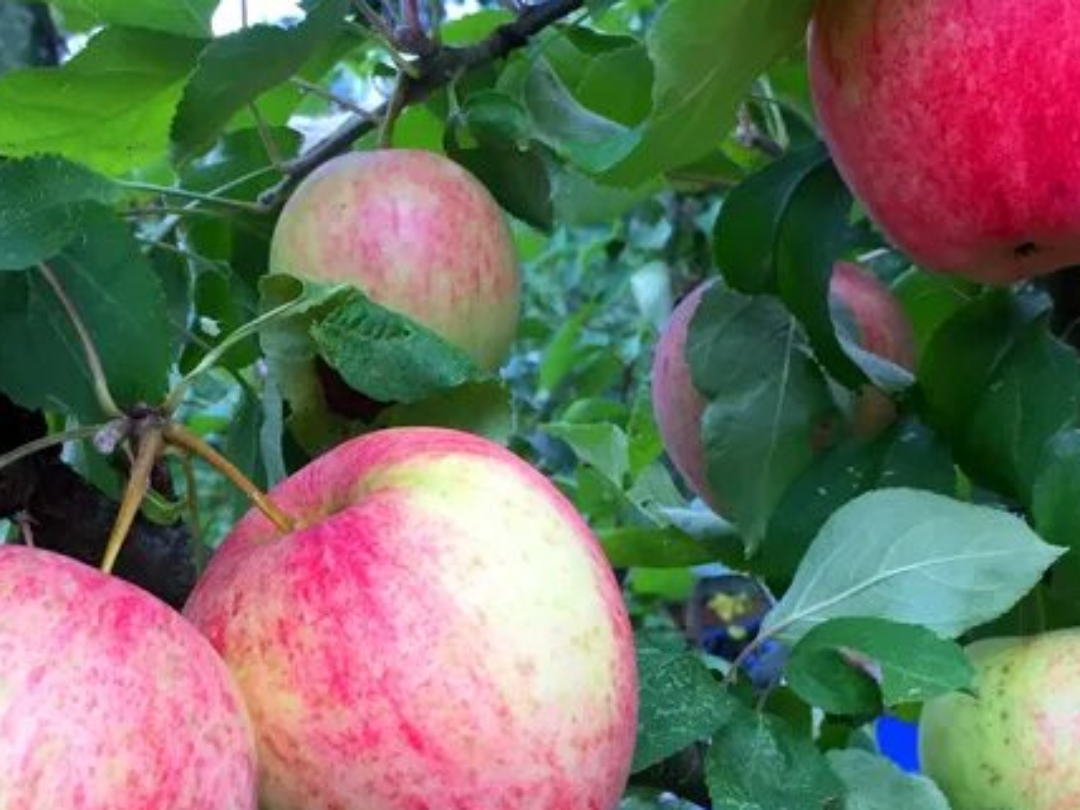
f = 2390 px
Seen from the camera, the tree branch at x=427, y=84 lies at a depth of 53 cm.
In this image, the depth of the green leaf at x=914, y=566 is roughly 44 cm.
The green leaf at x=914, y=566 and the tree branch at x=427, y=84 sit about 17 cm from each other.
